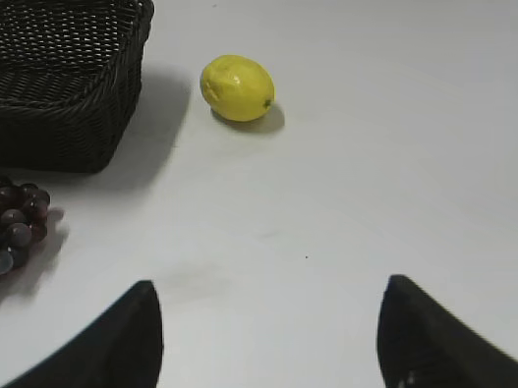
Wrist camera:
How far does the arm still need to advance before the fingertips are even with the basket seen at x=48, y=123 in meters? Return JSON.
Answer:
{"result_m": 0.308}
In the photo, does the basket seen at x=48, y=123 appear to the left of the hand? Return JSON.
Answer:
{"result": true}
